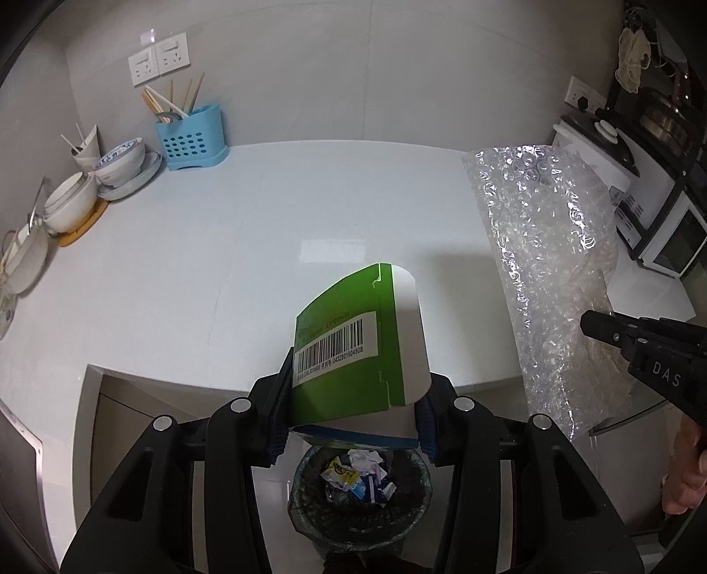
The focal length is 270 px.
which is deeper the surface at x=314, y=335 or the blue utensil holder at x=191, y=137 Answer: blue utensil holder at x=191, y=137
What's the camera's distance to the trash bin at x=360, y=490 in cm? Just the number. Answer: 58.5
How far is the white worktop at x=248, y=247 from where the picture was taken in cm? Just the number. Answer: 35.1
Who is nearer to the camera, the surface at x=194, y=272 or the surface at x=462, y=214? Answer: surface at x=194, y=272
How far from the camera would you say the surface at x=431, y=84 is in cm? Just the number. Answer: 44.2
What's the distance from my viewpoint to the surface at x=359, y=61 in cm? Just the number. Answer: 40.6
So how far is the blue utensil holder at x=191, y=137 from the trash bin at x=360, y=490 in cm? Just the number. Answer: 94.3
